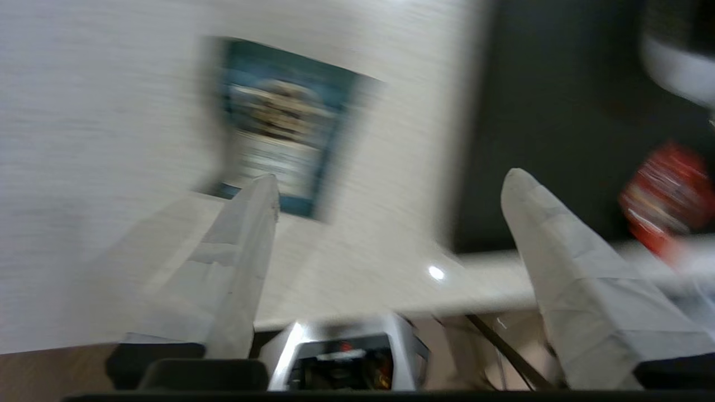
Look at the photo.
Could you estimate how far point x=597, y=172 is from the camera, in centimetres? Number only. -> 28.6
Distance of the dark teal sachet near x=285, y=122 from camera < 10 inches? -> yes
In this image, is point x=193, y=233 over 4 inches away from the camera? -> yes
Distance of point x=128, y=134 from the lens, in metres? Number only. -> 0.176
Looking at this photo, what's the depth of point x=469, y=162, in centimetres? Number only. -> 24.1
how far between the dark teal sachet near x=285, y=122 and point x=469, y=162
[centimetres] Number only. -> 12.5
